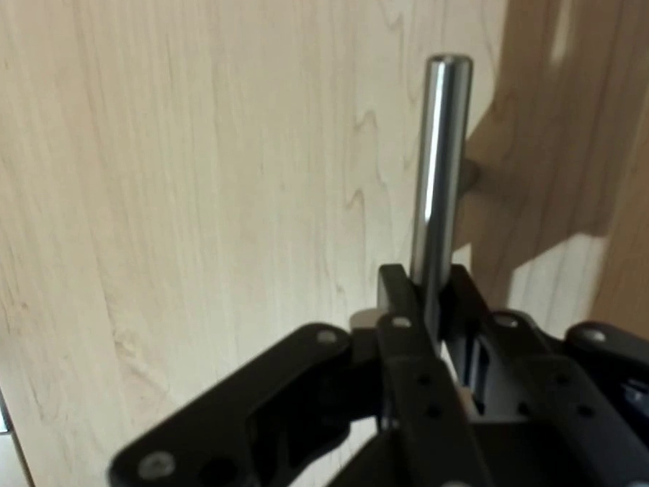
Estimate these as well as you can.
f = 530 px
**Question:** How far away from the viewer does the spot at <58, 346> sit?
**Answer:** 39.3 centimeters

**Question:** Give me the range from the camera to the spot at <19, 248>.
**Answer:** 36.0 centimeters

**Question:** From the camera, how far is the spot at <178, 472>?
**Answer:** 8.2 centimeters

**Question:** Which sits further from the lens, the spot at <89, 383> or the spot at <551, 362>?
**Answer:** the spot at <89, 383>

**Question:** Would you say the spot at <433, 402> lies more than 5 centimeters from where the camera is? Answer yes or no.
**Answer:** yes

**Question:** what is distance between the spot at <19, 248> and the spot at <551, 362>
**Answer:** 36.0 centimeters

